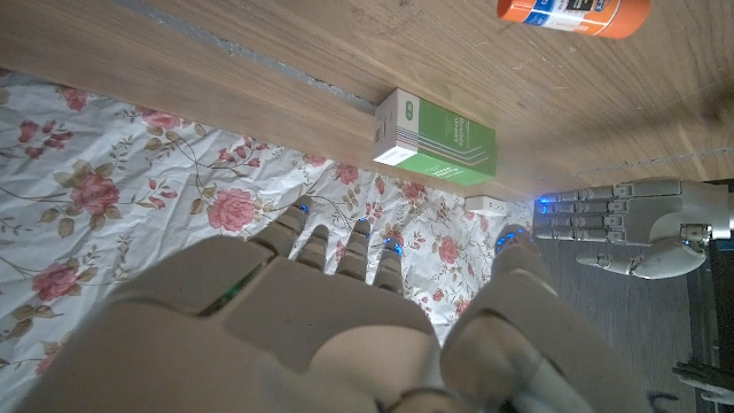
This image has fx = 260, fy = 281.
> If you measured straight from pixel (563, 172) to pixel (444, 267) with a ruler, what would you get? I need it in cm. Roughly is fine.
It's about 36 cm.
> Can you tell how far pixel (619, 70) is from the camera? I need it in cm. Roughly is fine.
27 cm, roughly.
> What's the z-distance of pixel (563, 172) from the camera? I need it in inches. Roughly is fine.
23 in from the camera.
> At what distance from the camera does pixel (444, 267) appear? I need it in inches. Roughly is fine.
Close to 29 in.
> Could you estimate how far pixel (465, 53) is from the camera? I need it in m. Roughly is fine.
Around 0.26 m.
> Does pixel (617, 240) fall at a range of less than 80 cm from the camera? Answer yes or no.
Yes
